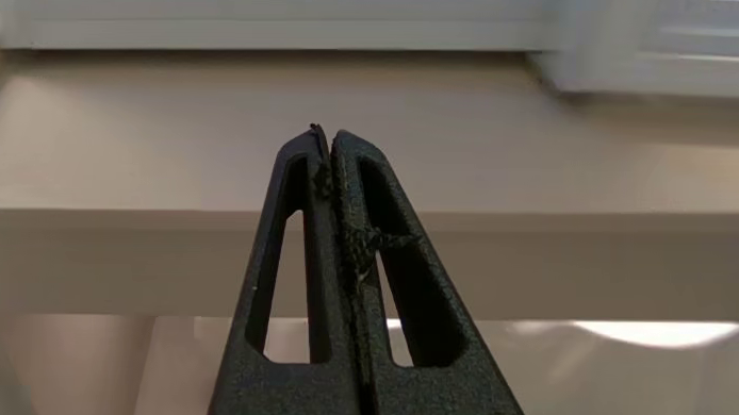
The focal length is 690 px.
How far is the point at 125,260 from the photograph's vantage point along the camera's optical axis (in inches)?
14.82

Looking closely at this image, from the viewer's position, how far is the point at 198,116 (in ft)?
1.326

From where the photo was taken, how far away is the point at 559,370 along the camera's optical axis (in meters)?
0.649

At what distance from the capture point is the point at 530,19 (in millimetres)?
438

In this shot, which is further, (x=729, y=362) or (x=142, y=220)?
(x=729, y=362)

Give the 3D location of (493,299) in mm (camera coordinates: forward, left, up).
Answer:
(417, -70, -53)

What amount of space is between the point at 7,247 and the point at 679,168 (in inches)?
14.67

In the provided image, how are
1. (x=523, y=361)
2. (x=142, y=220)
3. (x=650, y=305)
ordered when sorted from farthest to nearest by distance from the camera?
(x=523, y=361), (x=650, y=305), (x=142, y=220)

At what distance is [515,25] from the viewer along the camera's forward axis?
1.444 ft

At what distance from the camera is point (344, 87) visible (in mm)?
434

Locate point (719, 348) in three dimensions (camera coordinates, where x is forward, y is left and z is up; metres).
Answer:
(0.649, -0.300, -0.122)

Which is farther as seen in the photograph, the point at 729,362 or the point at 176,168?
the point at 729,362

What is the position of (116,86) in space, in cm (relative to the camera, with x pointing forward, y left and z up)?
(42.1, 16.1, 7.7)

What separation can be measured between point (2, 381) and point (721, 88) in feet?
1.651

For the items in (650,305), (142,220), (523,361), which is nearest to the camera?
(142,220)

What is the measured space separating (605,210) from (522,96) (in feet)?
0.325

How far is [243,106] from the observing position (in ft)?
1.356

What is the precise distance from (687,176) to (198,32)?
11.61 inches

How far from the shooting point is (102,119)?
39.7 centimetres

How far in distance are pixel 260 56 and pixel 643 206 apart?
9.69 inches

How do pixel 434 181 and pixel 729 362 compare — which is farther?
pixel 729 362

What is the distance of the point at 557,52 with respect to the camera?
42.1cm

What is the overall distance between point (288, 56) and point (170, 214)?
0.154 meters
